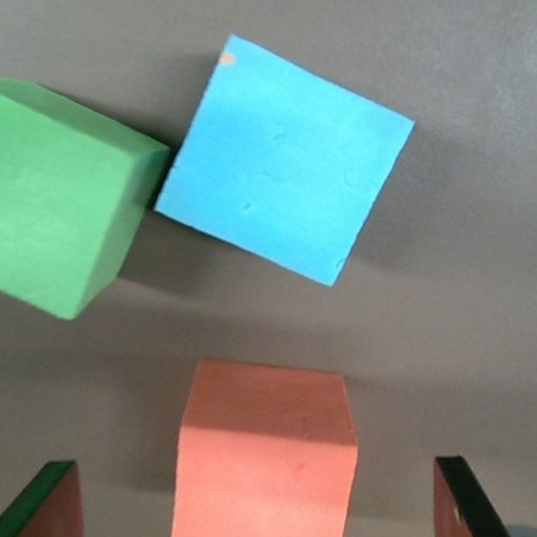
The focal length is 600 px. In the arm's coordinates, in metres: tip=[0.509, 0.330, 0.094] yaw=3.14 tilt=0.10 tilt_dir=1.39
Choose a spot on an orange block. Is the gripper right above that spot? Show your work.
Orange block: pixel (268, 439)
Spot straight below the gripper: (274, 338)
Offset right in the picture ≈ 0.000 m
Offset up in the picture ≈ -0.015 m
Picture right, in the arm's axes = (cos(yaw), sin(yaw)) = (cos(3.14), sin(3.14)) = (-1.000, 0.002)
Picture up, in the arm's axes = (-sin(yaw), cos(yaw)) = (-0.002, -1.000)
Move = offset right · picture right + offset up · picture up = 0.000 · (-1.000, 0.002) + (-0.015) · (-0.002, -1.000) = (0.000, 0.015) m
New position = tip + move = (0.509, 0.330) + (0.000, 0.015) = (0.509, 0.345) m
Distance to move = √(0.000² + 0.015²) = 0.015 m
Lined up (within 0.02 m)? 0.015 < 0.02, so yes
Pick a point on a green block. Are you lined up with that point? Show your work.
Green block: pixel (33, 193)
Spot straight below the gripper: (274, 338)
Offset right in the picture ≈ -0.071 m
Offset up in the picture ≈ 0.071 m
Picture right, in the arm's axes = (cos(yaw), sin(yaw)) = (cos(3.14), sin(3.14)) = (-1.000, 0.002)
Picture up, in the arm's axes = (-sin(yaw), cos(yaw)) = (-0.002, -1.000)
Move = offset right · picture right + offset up · picture up = -0.071 · (-1.000, 0.002) + 0.071 · (-0.002, -1.000) = (0.071, -0.071) m
New position = tip + move = (0.509, 0.330) + (0.071, -0.071) = (0.580, 0.259) m
Distance to move = √(0.071² + (-0.071)²) = 0.100 m
Lined up (within 0.02 m)? 0.100 ≥ 0.02, so no
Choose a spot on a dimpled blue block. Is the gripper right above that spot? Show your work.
Dimpled blue block: pixel (285, 159)
Spot straight below the gripper: (274, 338)
Offset right in the picture ≈ 0.008 m
Offset up in the picture ≈ 0.080 m
Picture right, in the arm's axes = (cos(yaw), sin(yaw)) = (cos(3.14), sin(3.14)) = (-1.000, 0.002)
Picture up, in the arm's axes = (-sin(yaw), cos(yaw)) = (-0.002, -1.000)
Move = offset right · picture right + offset up · picture up = 0.008 · (-1.000, 0.002) + 0.080 · (-0.002, -1.000) = (-0.008, -0.080) m
New position = tip + move = (0.509, 0.330) + (-0.008, -0.080) = (0.501, 0.250) m
Distance to move = √((-0.008)² + (-0.080)²) = 0.080 m
Lined up (within 0.02 m)? 0.080 ≥ 0.02, so no
